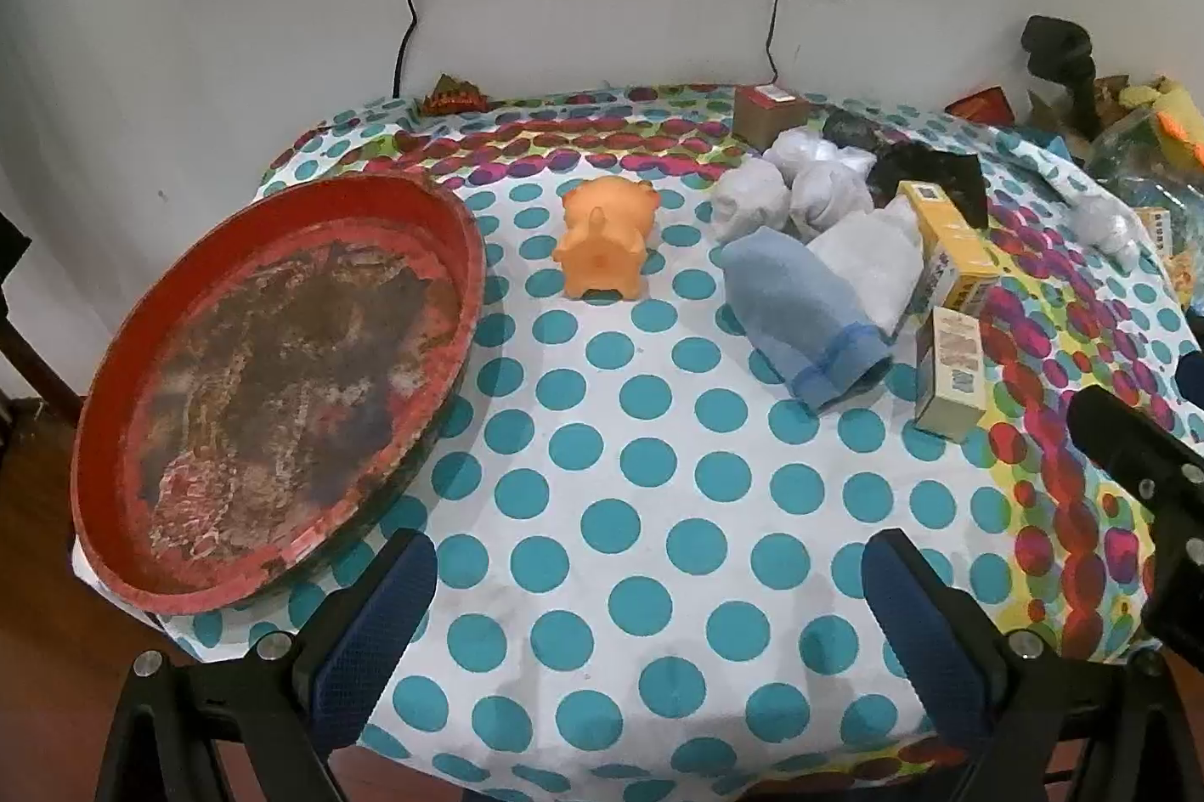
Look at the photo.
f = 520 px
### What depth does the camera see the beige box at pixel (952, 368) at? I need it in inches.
8.7 in.

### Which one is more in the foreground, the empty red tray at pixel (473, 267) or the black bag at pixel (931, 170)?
The empty red tray.

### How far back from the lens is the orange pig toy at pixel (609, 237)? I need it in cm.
25.8 cm.

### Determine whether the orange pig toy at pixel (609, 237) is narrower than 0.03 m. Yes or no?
No.

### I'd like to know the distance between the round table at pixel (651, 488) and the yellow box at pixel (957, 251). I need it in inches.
7.9 in.

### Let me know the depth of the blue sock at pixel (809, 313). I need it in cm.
22.5 cm.

